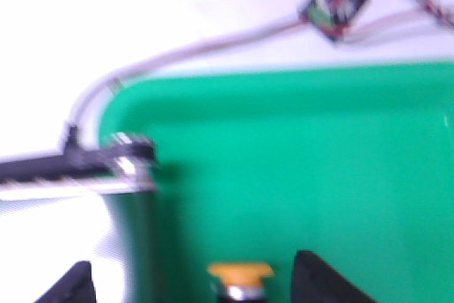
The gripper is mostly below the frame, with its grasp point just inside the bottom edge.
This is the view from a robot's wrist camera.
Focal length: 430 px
**Question:** Left or right: which way must the jaws travel to line up with the green plastic tray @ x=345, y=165?
**Answer:** Right

**Question:** find the forward offset of the green plastic tray from the fingertips along the approach axis
Roughly is fine.
**Answer:** 169 mm

